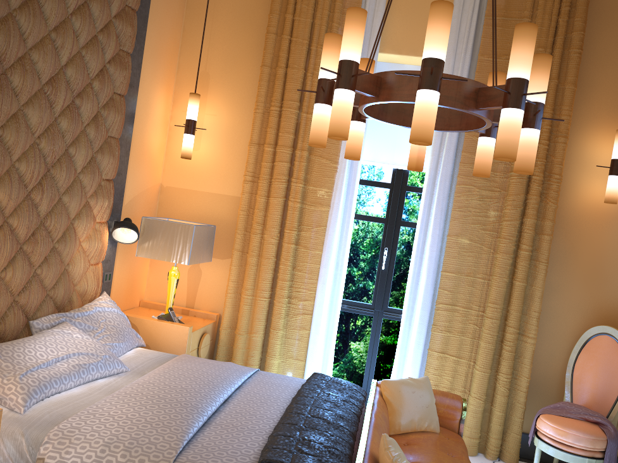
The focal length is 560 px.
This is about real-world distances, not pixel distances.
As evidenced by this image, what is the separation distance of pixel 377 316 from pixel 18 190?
2959mm

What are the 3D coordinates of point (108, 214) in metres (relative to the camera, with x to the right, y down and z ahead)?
(-1.39, -0.12, 3.88)

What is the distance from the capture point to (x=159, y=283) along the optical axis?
4.84 m

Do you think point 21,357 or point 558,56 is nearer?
point 21,357

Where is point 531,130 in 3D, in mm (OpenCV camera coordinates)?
(989, -451, 2503)

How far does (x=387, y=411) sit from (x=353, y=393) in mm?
236

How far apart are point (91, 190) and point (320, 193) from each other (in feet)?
5.60

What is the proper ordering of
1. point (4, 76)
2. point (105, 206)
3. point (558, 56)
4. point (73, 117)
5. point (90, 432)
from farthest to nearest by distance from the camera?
point (558, 56)
point (105, 206)
point (73, 117)
point (4, 76)
point (90, 432)

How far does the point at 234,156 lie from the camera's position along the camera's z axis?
15.5ft

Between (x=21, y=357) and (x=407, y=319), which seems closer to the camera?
(x=21, y=357)

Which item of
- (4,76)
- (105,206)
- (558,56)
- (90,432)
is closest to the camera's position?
(90,432)

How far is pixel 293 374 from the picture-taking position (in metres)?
4.52

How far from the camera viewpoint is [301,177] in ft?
14.5

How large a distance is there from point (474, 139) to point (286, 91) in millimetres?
1503

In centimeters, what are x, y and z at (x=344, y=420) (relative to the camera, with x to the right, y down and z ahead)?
(18, 99, 290)

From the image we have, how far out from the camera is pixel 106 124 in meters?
3.74

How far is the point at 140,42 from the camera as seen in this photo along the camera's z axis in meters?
4.05

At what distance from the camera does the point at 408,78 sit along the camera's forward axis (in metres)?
2.34

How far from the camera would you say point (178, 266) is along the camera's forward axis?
15.8 ft

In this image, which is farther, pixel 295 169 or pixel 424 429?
pixel 295 169

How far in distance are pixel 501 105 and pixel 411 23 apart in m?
2.51

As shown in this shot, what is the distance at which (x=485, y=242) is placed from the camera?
427cm

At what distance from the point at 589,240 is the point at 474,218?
2.94 ft
